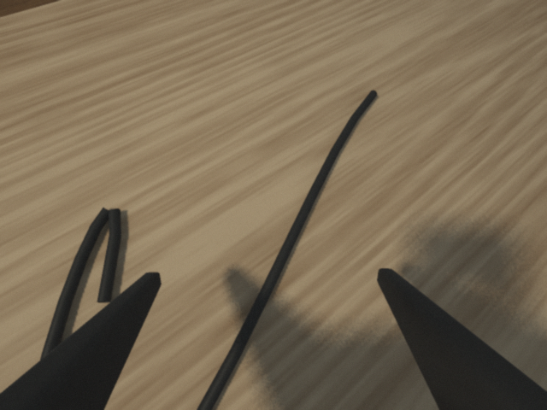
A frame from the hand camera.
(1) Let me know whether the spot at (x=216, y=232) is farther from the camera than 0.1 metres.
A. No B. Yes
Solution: B
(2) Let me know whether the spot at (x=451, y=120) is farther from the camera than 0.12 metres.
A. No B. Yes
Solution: B
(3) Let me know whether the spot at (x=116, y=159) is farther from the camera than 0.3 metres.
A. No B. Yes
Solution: A
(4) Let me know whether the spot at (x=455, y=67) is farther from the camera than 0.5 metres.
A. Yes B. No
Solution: B
